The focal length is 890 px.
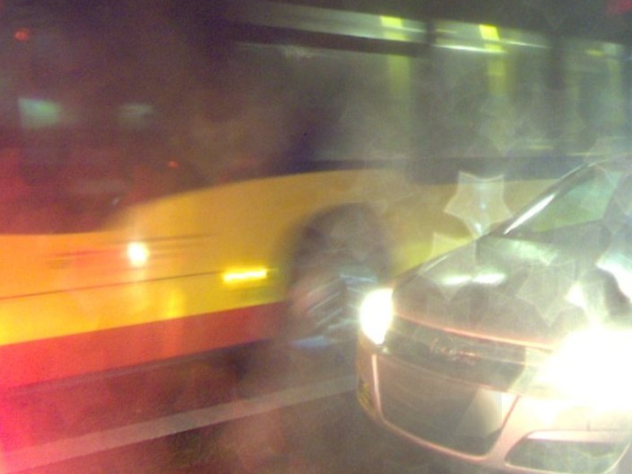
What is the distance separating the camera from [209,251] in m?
5.05

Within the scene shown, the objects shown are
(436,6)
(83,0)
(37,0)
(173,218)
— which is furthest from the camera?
(436,6)

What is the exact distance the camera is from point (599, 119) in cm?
1075

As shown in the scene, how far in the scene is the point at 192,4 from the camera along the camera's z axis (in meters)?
4.94

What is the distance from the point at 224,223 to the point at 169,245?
14.5 inches

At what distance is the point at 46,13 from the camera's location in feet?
14.2

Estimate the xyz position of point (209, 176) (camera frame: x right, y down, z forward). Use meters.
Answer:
(-0.59, -0.33, 5.02)

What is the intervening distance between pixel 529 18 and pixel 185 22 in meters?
2.93

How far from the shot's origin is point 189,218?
195 inches

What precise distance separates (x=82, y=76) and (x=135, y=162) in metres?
0.65

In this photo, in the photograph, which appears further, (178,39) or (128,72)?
(178,39)

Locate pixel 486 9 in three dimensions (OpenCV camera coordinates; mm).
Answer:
(1264, -1619, 6418)

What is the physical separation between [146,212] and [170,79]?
73cm

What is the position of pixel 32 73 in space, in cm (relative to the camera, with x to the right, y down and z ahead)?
(-136, -76, 434)

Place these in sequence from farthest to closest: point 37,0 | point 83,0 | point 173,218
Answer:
point 173,218
point 83,0
point 37,0

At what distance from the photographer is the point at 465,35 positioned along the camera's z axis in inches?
300

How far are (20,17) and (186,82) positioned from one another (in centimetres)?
112

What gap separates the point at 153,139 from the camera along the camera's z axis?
4790 millimetres

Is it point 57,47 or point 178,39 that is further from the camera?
point 178,39

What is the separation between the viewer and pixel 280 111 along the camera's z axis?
17.6 ft

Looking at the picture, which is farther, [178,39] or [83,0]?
[178,39]

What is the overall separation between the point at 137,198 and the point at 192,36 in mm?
946

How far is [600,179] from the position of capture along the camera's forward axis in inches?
192
